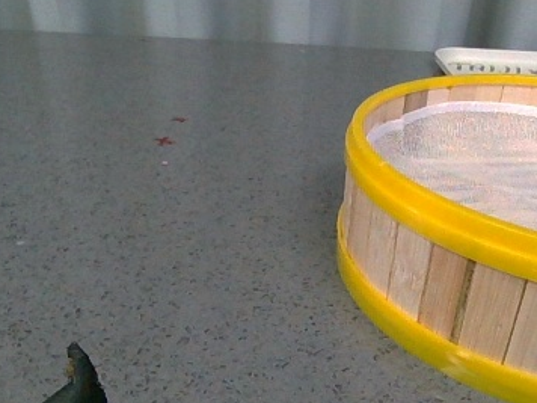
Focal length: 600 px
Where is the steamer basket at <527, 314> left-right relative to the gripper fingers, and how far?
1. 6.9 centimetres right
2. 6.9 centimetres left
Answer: 1
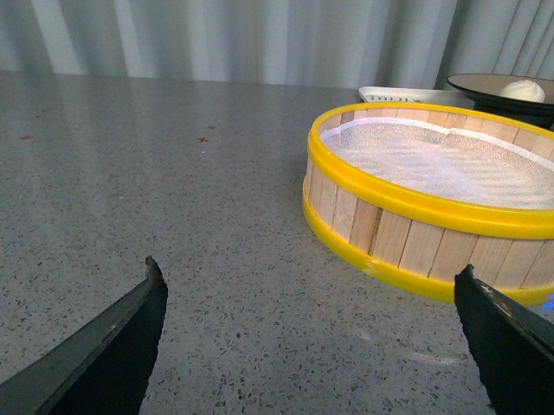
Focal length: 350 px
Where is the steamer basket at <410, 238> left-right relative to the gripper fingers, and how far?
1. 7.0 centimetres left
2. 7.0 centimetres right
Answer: 2
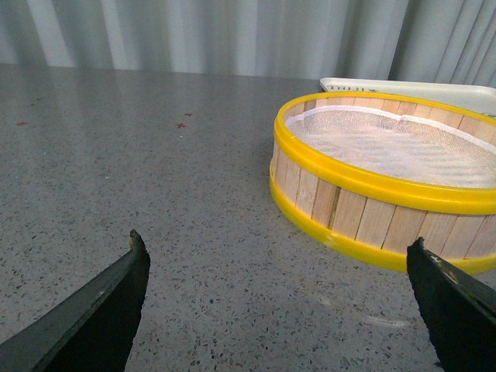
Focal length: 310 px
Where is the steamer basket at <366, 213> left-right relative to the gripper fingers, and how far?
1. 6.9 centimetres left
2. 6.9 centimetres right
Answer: 2
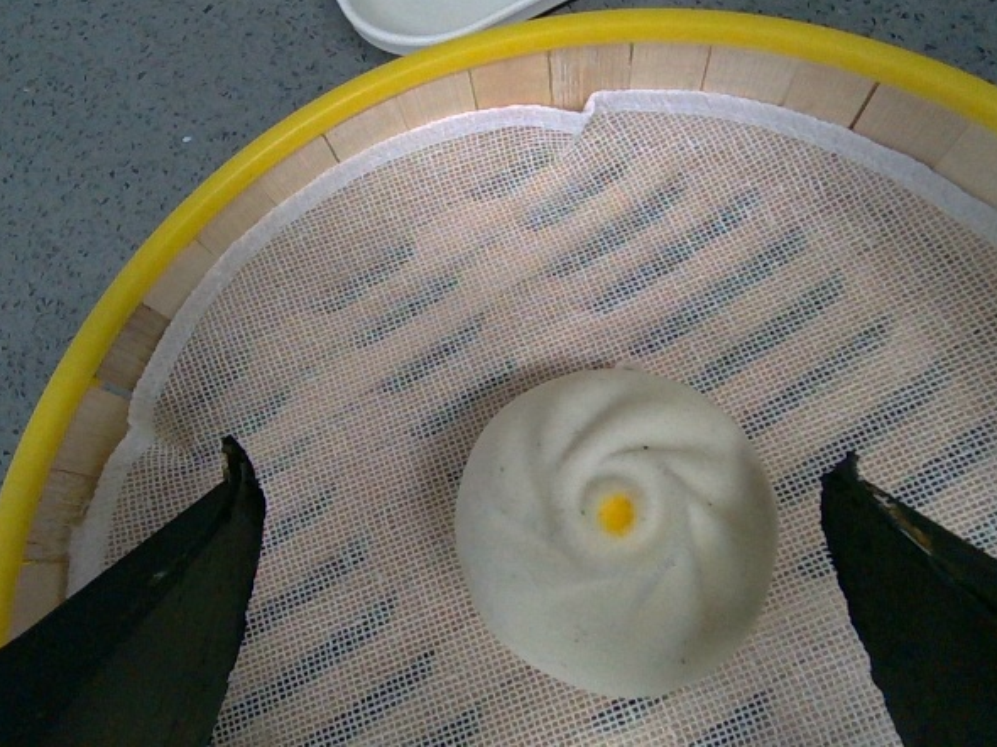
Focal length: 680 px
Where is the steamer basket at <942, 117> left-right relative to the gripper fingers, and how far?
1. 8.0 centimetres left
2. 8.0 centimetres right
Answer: 2
